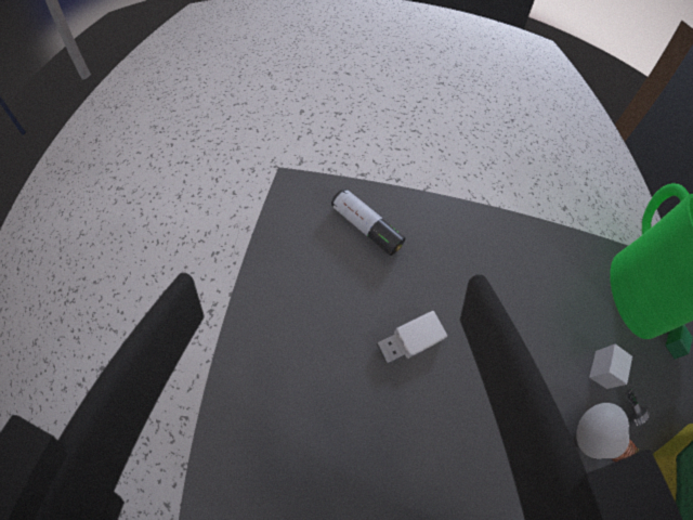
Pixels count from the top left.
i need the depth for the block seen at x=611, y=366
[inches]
5.5
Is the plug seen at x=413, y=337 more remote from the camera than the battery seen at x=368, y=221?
No
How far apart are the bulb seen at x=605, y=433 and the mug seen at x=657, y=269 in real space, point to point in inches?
4.5
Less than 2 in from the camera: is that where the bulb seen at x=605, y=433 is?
No
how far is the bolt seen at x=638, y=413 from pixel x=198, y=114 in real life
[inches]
16.9
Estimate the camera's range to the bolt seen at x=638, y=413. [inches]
5.3
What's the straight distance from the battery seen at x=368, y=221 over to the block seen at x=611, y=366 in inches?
7.1
